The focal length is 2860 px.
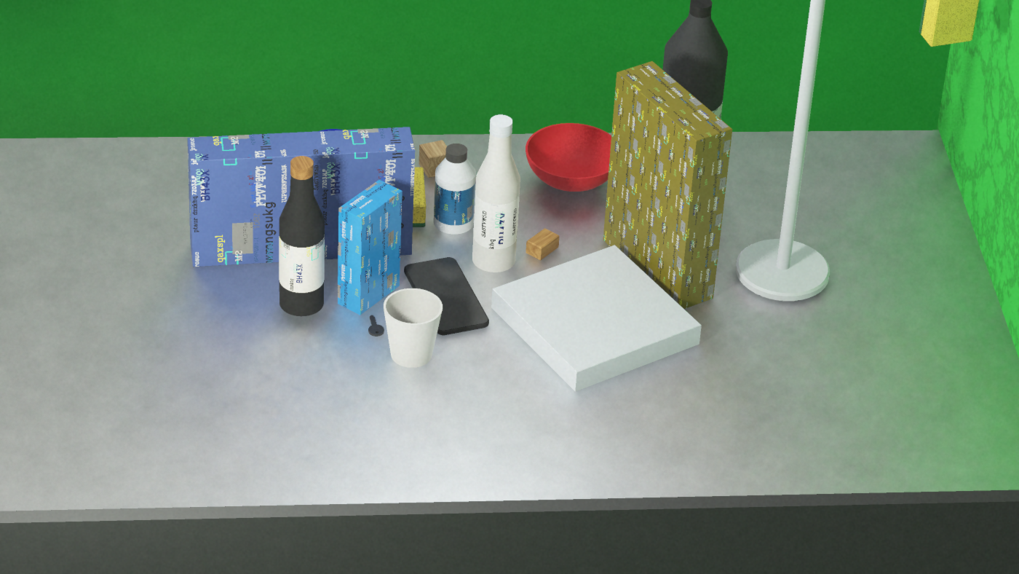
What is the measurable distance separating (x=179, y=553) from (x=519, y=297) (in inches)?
29.60

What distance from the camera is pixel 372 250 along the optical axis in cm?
380.2

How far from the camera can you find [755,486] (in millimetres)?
3608

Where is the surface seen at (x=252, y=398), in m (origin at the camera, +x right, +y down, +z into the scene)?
(-0.333, 0.144, 3.699)

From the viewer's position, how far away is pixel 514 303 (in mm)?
3827

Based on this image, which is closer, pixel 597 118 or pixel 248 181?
pixel 248 181

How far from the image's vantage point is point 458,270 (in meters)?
3.921

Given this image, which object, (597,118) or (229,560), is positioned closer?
(229,560)

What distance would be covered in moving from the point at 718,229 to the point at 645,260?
0.131 metres

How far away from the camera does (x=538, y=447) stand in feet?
11.970

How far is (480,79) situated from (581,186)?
1590 millimetres

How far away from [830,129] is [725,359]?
1.799 metres

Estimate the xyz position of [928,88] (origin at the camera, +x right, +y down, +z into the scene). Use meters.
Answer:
(0.828, -0.392, 5.659)

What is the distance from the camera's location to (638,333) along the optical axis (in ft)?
12.426

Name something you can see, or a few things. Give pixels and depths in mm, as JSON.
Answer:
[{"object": "key", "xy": [375, 328], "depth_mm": 3820}, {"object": "block", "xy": [542, 244], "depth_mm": 3953}]

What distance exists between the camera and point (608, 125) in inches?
216.73

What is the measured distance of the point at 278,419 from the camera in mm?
3669

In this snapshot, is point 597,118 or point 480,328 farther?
point 597,118
